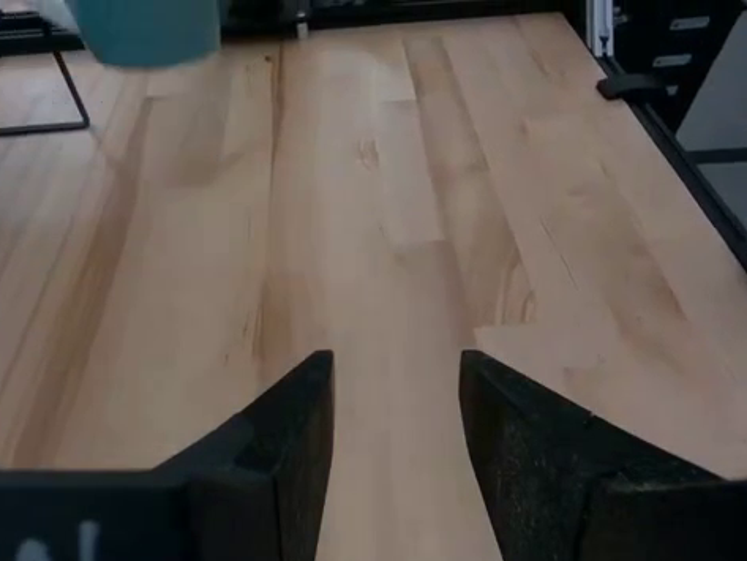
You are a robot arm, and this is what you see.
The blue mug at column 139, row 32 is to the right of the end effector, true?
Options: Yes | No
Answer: No
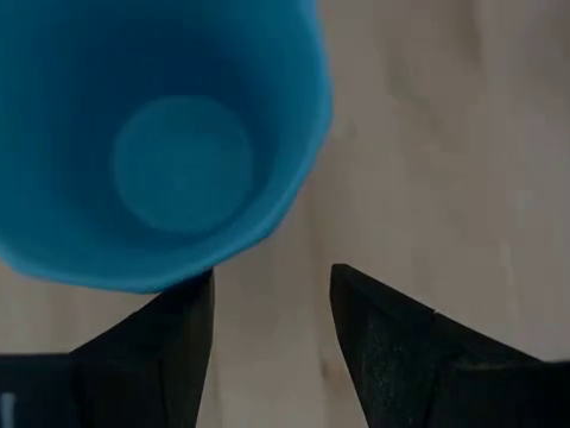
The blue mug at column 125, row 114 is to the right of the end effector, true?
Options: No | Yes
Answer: No
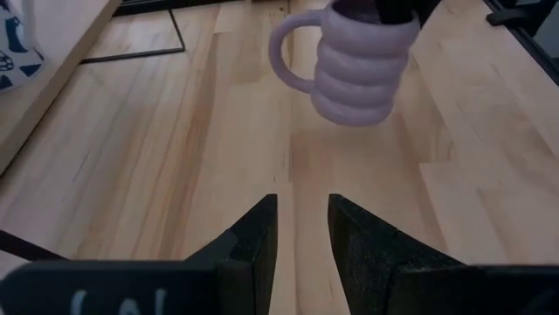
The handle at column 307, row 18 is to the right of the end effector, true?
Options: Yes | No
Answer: Yes
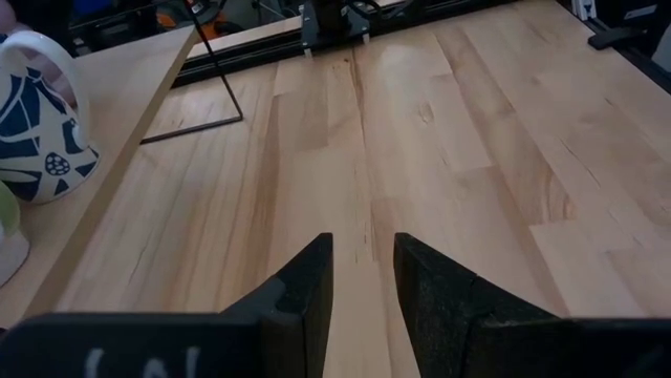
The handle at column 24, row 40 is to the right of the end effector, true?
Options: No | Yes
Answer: No
